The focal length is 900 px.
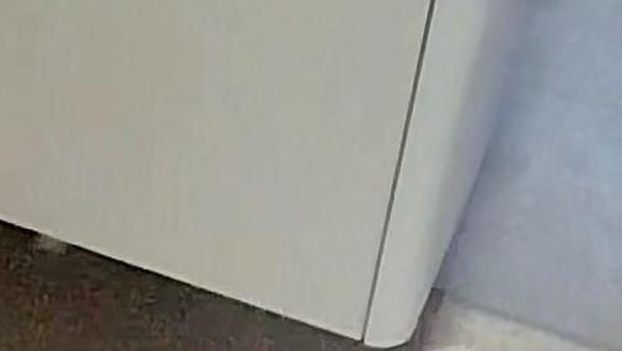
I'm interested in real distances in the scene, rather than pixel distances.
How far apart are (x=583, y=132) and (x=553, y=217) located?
113 mm

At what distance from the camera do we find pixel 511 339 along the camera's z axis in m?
1.08

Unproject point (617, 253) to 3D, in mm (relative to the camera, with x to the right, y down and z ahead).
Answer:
(366, 92, 1068)

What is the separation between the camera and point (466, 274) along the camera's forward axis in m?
1.09

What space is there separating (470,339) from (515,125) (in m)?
0.26

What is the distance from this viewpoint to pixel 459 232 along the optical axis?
3.493ft

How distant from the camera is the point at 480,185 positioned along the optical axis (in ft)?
3.40

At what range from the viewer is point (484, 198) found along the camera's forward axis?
104.2 cm

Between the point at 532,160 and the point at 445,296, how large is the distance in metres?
0.20

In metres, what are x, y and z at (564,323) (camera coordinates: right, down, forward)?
(0.311, 0.180, 1.100)

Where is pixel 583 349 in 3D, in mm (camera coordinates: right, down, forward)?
(330, 210, 1091)

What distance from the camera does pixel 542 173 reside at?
1.03 meters

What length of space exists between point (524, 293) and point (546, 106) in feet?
0.81

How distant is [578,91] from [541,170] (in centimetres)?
10.4

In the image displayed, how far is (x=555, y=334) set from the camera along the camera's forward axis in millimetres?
1099

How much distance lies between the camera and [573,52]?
0.94 meters

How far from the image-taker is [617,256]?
1.07 m
